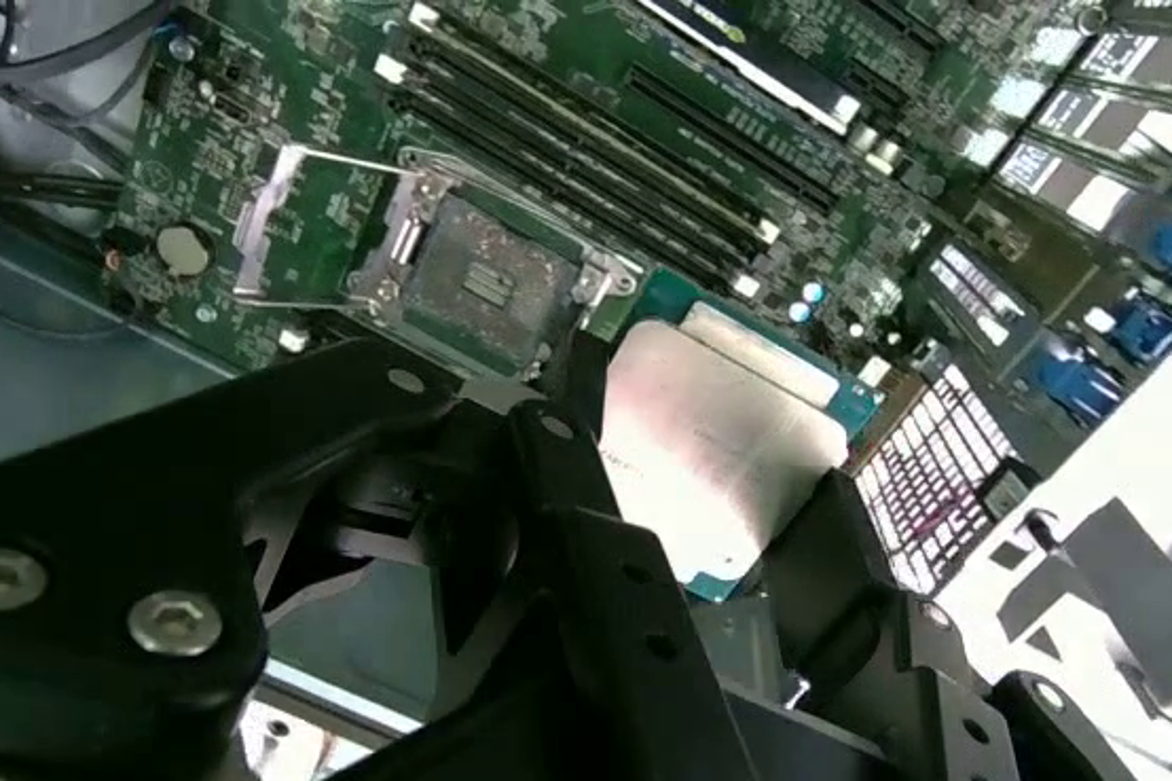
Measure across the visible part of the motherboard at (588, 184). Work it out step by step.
True size ≈ 32.9 cm
Edge pixels: (127, 184), (974, 184)
Size in the image = 974 − 127 = 847 px
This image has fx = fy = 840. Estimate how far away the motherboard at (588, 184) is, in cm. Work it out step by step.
Distance = focal length × true size / size in the image = 840 × 32.9 / 847 = 32.6 cm
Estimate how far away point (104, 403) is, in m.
0.309
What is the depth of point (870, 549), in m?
0.137
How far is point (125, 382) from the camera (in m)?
0.324
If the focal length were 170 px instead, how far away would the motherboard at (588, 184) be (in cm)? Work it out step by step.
Distance = focal length × true size / size in the image = 170 × 32.9 / 847 = 6.6 cm
